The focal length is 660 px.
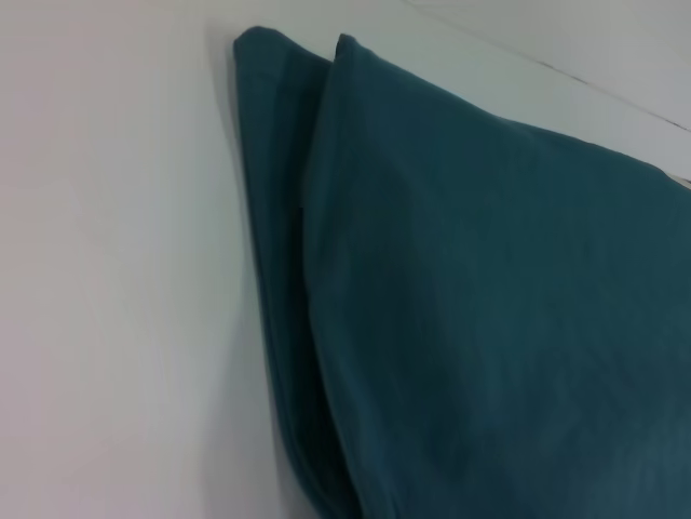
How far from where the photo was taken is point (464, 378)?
0.24 m

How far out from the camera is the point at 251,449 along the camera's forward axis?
199 mm

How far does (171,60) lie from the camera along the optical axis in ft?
0.83

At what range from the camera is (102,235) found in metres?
0.20

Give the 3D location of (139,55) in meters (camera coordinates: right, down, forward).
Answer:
(-0.073, -0.077, 0.244)

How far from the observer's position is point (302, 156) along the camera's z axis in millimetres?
259

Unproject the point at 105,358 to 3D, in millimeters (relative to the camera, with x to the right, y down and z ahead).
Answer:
(-66, 27, 187)

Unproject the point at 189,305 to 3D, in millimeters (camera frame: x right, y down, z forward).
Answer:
(-47, 13, 209)

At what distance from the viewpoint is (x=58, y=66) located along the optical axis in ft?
0.73

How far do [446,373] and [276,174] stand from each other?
0.10m

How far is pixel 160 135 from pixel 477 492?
6.52 inches

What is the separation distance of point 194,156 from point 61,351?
88 millimetres

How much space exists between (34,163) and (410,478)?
15.4cm

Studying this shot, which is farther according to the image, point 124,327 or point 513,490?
point 513,490

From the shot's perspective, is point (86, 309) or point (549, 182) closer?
point (86, 309)

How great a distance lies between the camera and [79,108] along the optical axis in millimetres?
220

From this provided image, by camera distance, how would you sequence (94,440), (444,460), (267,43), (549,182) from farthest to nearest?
(549,182) > (267,43) > (444,460) > (94,440)

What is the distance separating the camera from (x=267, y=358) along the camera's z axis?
0.708ft

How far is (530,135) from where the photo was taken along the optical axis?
356 millimetres

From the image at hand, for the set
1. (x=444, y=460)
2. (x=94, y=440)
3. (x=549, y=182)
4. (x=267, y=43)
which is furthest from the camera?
(x=549, y=182)

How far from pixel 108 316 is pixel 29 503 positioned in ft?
0.18

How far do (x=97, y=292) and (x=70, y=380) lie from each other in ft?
0.09

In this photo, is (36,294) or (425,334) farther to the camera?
(425,334)
